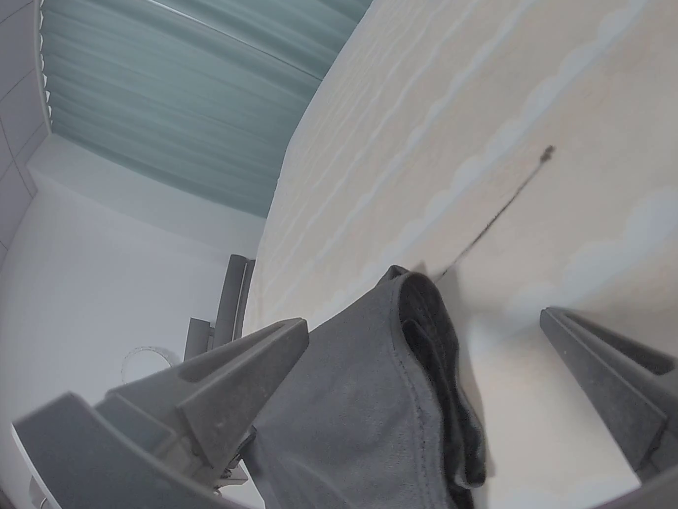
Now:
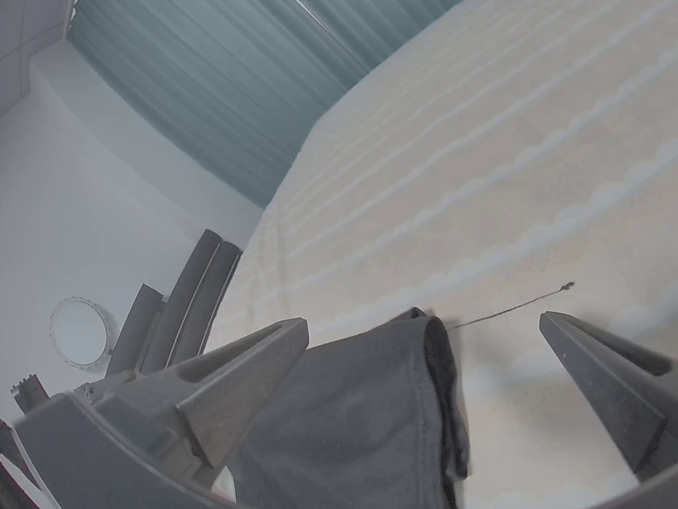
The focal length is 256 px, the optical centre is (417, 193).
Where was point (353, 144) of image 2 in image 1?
[291, 191]
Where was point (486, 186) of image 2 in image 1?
[312, 269]
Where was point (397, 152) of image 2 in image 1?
[300, 214]
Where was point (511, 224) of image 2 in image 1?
[312, 304]
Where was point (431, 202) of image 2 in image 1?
[300, 271]
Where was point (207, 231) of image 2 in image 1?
[232, 256]
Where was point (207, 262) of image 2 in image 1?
[240, 283]
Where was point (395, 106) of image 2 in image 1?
[311, 153]
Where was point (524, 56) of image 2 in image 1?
[358, 115]
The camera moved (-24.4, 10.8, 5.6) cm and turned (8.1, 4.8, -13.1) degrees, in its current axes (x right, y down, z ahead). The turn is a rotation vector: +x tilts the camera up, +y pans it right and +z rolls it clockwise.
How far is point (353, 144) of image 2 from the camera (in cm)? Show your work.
Match in image 1: (291, 191)
Lens distortion: too large to triangulate
Estimated depth ≈ 55.5 cm
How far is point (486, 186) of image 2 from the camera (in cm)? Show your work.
Match in image 1: (312, 269)
Lens distortion: too large to triangulate
Estimated depth ≈ 22.4 cm
